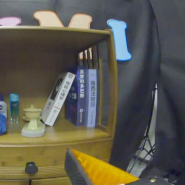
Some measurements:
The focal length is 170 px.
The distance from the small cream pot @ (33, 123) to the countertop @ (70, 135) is 0.133 m.
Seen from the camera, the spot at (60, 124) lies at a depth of 0.687 m.
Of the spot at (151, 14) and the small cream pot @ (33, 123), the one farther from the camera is the spot at (151, 14).
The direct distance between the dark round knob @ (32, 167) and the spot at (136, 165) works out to 1.299 m.
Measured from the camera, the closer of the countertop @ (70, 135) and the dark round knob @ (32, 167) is the dark round knob.
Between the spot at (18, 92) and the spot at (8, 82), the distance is 0.074 m.
